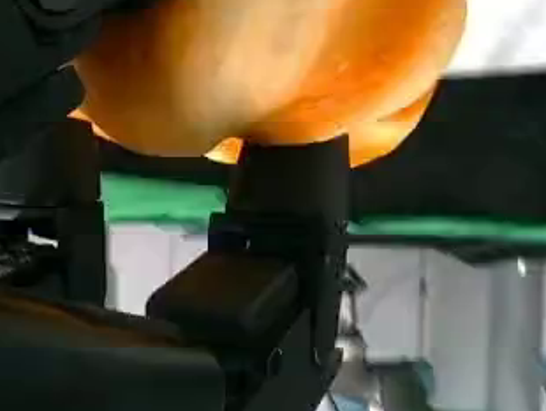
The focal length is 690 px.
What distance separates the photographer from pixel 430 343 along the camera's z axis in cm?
169.1

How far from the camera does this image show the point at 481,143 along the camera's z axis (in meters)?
0.756

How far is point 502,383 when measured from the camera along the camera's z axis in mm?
1546

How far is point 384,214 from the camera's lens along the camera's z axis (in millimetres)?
809

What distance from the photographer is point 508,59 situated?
0.424 m

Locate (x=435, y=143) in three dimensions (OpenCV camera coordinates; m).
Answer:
(0.177, -0.068, 0.768)

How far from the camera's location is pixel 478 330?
161.3 centimetres

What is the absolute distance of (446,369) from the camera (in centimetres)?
165.3

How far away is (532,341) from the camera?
1.551 meters

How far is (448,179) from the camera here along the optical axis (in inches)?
30.65
